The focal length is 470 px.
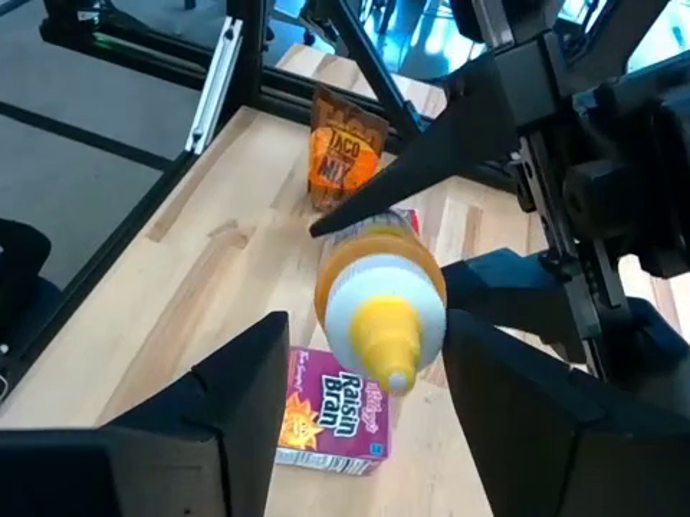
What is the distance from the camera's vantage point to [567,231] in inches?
6.11

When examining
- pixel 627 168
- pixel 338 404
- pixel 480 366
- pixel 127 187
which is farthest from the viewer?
pixel 127 187

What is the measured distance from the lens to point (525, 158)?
157 millimetres

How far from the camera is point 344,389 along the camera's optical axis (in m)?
0.333

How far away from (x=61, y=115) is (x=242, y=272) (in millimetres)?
1689

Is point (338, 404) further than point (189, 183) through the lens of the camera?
No

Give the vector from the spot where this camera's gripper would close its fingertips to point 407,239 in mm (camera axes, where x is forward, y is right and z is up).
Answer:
(14, 9, 23)

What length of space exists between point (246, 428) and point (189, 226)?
40.6 centimetres

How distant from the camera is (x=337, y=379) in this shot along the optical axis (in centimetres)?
33.7

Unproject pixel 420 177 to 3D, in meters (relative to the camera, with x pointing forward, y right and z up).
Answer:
(0.151, 0.024, 0.026)

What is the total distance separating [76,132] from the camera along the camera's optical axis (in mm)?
1662

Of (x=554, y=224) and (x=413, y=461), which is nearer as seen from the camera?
(x=554, y=224)

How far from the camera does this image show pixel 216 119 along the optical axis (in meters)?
0.524

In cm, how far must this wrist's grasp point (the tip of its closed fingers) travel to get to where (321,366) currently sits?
23.9

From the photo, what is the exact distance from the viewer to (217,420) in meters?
0.060

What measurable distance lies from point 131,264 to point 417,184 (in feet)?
1.103

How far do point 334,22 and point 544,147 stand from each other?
0.385m

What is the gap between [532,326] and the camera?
153 millimetres

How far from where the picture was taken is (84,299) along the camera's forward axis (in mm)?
380

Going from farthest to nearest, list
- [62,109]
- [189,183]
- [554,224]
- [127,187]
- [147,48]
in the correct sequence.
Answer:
[62,109] > [127,187] > [147,48] > [189,183] > [554,224]

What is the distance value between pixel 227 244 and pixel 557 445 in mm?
407

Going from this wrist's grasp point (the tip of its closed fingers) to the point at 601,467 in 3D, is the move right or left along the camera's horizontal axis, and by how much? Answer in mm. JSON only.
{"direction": "right", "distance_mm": 23}

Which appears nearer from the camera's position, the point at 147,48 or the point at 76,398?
the point at 76,398

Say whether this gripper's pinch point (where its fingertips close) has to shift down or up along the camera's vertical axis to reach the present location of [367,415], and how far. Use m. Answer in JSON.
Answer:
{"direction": "down", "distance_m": 0.091}

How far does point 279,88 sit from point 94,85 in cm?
162.8

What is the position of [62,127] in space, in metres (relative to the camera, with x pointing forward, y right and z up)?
(1.663, -1.032, 0.480)

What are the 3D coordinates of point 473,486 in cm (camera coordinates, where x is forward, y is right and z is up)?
(34.9, 9.5, -16.9)
